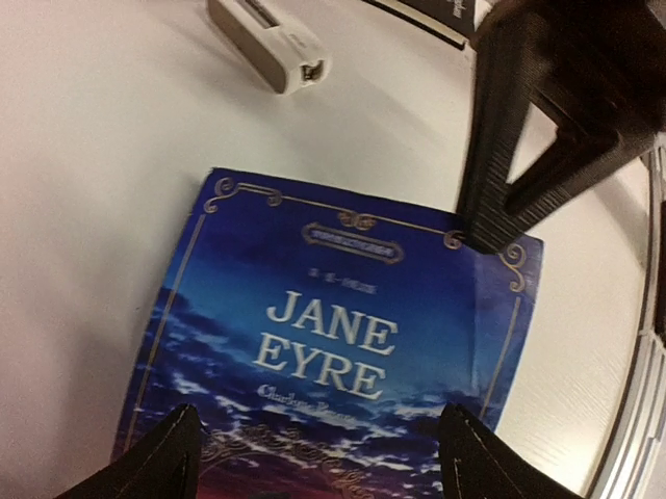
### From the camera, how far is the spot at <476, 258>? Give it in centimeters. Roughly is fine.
12

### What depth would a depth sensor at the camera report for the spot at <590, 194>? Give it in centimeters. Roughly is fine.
27

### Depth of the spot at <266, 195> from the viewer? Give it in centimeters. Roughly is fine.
14

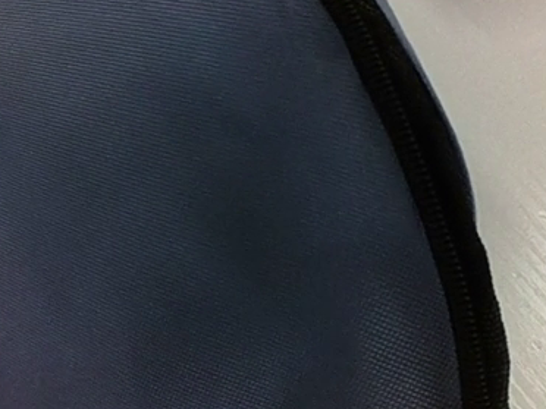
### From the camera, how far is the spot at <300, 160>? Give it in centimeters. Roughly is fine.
12

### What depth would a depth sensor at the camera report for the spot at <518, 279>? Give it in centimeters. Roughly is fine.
17

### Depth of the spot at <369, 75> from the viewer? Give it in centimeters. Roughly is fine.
10

